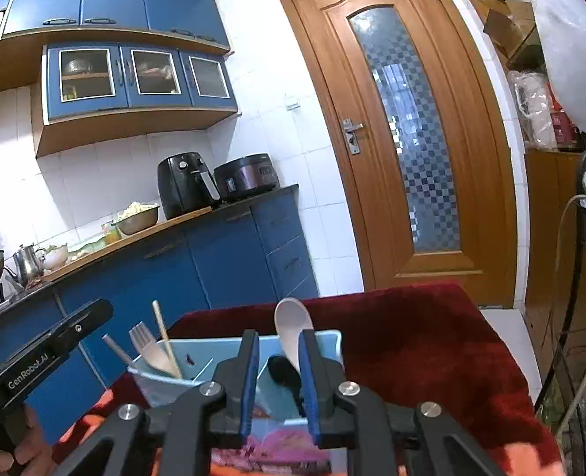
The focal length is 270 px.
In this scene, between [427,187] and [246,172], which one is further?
[246,172]

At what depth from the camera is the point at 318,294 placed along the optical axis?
5.348 feet

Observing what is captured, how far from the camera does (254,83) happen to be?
139.5cm

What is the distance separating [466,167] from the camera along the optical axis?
3.392 feet

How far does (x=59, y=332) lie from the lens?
4.46 inches

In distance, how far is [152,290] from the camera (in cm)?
72.7

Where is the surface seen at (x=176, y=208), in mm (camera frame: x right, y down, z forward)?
(-505, -139, 1101)

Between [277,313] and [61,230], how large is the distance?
1173mm

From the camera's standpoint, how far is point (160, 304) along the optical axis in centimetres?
74.3

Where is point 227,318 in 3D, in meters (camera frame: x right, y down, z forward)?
(-0.128, 0.155, 0.500)

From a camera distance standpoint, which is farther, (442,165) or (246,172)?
(246,172)

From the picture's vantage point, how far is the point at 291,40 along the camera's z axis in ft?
3.957

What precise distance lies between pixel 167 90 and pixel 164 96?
0.044 meters

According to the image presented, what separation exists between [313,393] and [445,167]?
1299 millimetres

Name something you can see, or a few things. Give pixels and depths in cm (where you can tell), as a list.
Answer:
- black utensil [282,371]: 20.2 cm
- white spoon [293,320]: 19.7 cm
- light blue utensil holder [320,343]
- chopstick [163,329]: 24.4 cm
- red floral cloth [430,338]: 28.5 cm
- fork [145,343]: 22.7 cm

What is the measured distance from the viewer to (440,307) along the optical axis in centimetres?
34.2

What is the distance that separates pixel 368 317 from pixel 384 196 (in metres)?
1.013

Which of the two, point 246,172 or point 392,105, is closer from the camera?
point 392,105
